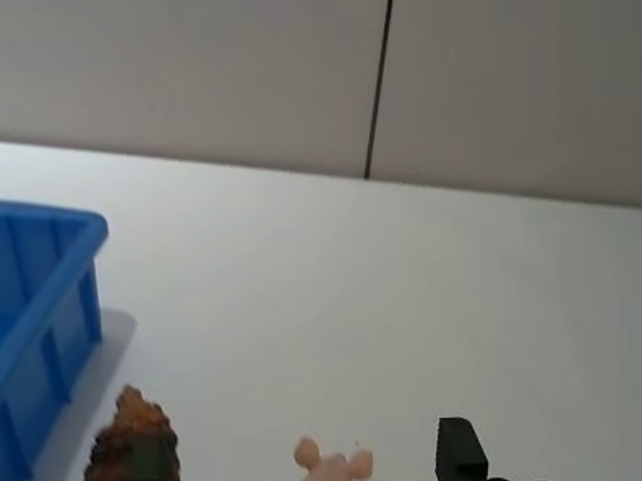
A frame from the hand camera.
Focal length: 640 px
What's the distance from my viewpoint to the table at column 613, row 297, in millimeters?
The depth is 432 mm.
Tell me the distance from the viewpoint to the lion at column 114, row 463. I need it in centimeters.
Its depth is about 21.0 cm.
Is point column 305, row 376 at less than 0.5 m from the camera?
Yep.
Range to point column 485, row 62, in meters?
Its depth is about 0.489 m.
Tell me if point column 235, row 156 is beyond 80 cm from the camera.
Nope.
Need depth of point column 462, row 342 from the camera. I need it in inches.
Its depth is about 15.0 in.
